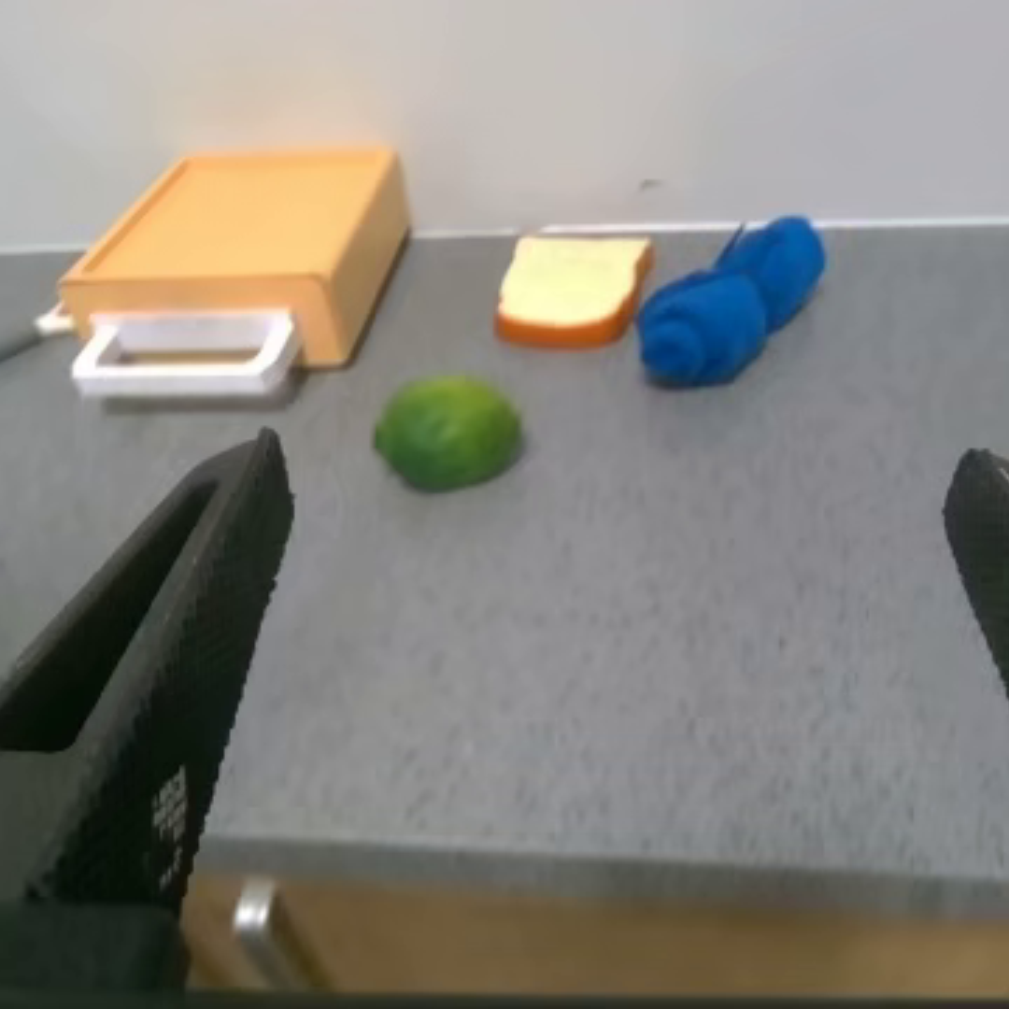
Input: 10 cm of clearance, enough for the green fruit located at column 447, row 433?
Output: yes
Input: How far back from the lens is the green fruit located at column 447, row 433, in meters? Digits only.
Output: 0.513
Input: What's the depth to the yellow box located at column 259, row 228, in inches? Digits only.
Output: 26.2
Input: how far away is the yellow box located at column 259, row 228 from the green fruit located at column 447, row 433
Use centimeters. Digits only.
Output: 27.2
